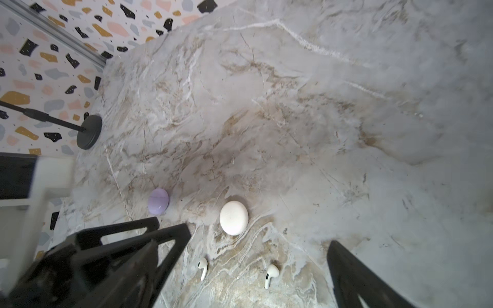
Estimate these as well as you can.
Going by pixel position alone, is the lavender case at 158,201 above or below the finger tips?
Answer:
above
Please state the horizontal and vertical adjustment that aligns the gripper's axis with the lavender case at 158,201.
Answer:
left: 16.9 cm, down: 15.6 cm
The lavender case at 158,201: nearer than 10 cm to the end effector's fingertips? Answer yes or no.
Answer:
no
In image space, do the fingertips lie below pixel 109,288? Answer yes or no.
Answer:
no
